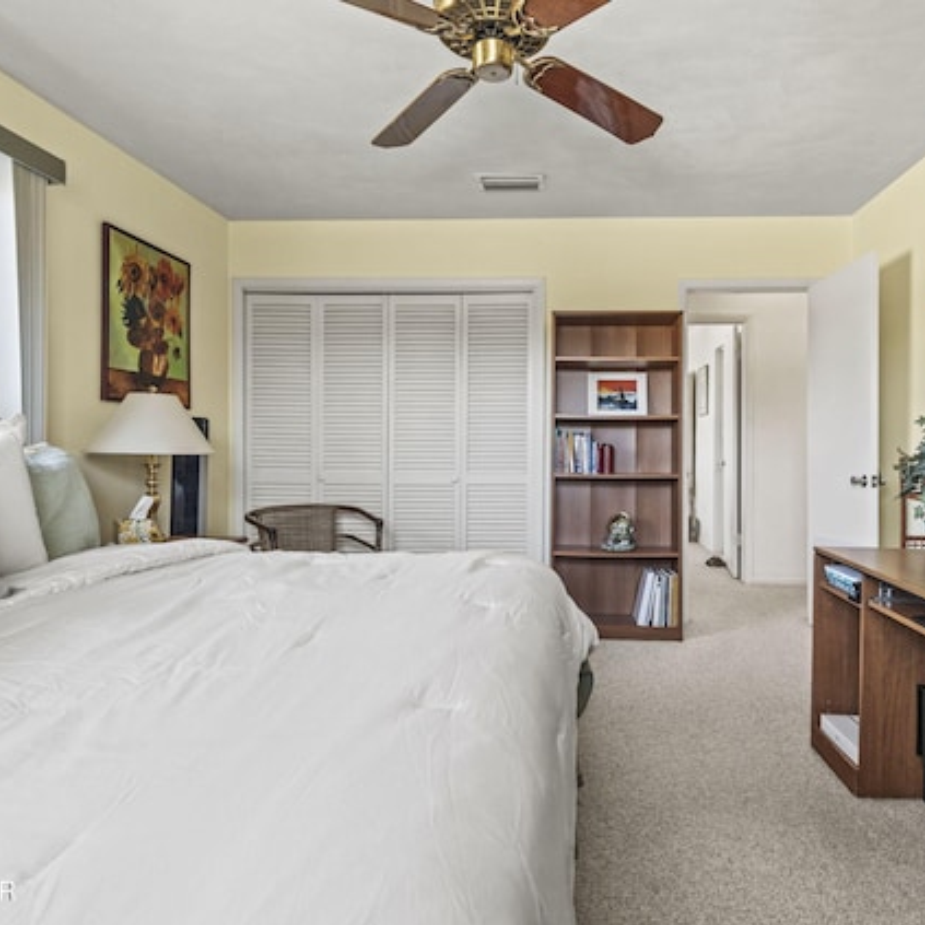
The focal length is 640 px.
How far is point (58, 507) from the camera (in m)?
2.096
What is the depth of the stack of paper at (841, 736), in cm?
222.3
